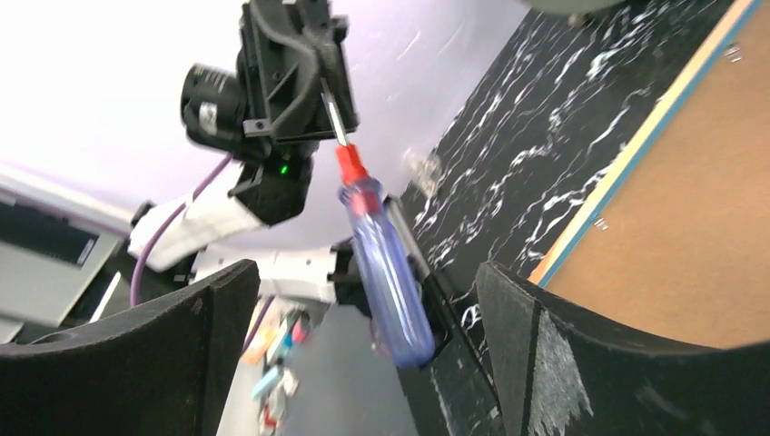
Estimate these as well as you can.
Operator check: the screwdriver at (399, 317) left or right of TCP? Reply in plain English.
=> Should be right.
